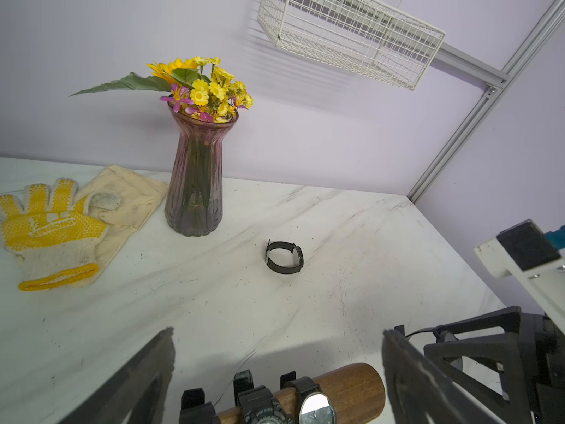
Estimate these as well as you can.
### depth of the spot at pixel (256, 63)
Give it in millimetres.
About 479 mm

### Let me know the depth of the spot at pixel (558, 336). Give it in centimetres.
About 18.5 cm

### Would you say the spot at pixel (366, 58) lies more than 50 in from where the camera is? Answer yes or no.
No

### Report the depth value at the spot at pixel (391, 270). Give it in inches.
About 21.8 in

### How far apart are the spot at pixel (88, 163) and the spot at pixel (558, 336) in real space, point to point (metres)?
About 0.722 m

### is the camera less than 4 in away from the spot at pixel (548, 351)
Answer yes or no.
No

